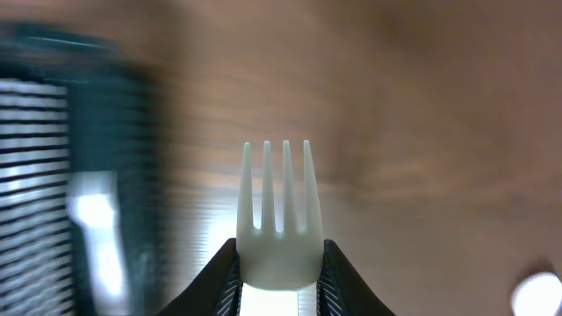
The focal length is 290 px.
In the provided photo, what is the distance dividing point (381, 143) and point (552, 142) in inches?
5.84

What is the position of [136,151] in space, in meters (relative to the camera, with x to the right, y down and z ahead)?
(-0.145, -0.005, 0.291)

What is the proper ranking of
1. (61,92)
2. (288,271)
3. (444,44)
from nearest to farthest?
(288,271) → (444,44) → (61,92)

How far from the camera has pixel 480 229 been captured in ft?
0.872

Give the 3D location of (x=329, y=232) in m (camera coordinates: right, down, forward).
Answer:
(0.051, 0.075, 0.282)

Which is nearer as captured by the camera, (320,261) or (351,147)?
(320,261)

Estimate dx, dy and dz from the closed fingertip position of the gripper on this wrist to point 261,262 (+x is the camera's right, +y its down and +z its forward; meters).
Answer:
(-0.005, -0.004, -0.011)

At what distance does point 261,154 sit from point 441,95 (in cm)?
17.5

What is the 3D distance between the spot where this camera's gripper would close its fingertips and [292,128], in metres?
0.191

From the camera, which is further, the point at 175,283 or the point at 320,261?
the point at 175,283

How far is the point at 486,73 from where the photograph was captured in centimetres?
25.2

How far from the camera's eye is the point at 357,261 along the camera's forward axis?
0.924 ft

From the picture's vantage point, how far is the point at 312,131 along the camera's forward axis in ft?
0.897

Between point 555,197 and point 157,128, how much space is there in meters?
0.381

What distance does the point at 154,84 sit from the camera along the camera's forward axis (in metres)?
0.285

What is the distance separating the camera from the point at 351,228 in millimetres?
279

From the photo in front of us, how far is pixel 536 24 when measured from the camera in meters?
0.244

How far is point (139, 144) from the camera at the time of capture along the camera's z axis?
0.290m

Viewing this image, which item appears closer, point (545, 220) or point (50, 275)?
point (545, 220)

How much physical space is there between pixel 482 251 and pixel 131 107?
1.218 ft

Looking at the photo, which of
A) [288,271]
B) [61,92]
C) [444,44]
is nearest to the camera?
[288,271]

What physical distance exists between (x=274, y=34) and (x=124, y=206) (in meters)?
0.233

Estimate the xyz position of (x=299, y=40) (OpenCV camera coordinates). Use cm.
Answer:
(2.0, -10.8, 26.6)

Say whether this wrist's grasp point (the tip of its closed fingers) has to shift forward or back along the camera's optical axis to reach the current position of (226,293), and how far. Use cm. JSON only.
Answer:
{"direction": "back", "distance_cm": 2.7}

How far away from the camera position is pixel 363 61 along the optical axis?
10.31 inches

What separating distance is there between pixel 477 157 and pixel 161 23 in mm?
327

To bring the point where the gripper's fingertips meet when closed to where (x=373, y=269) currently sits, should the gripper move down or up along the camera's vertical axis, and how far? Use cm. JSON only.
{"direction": "down", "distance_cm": 7.6}
